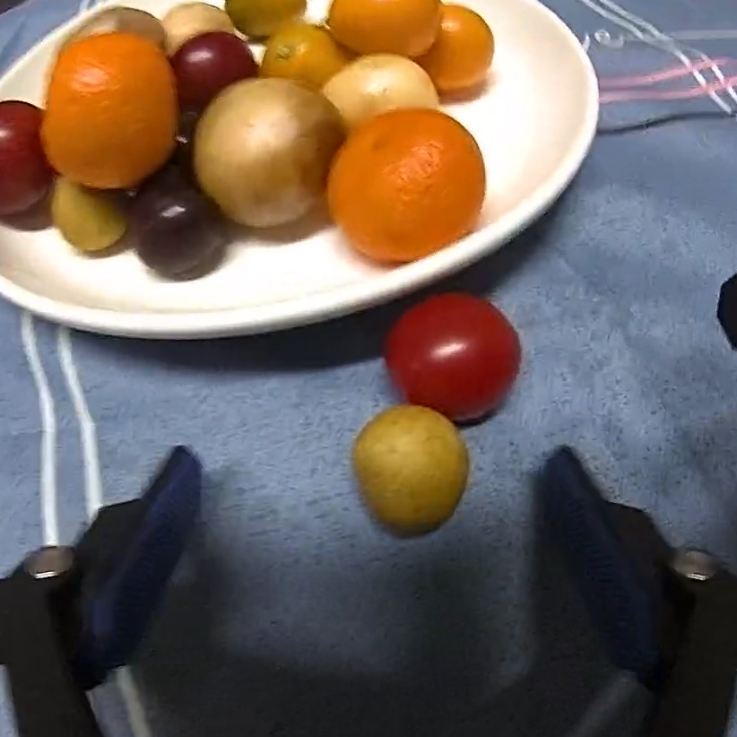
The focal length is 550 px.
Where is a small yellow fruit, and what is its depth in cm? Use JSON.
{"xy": [411, 470], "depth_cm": 10.8}
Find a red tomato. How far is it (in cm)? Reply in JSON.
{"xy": [450, 356], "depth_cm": 12.3}
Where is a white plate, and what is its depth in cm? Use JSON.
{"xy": [537, 35], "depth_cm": 20.7}
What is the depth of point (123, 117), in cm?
12.8
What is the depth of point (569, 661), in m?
0.098
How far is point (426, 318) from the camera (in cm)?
12.7
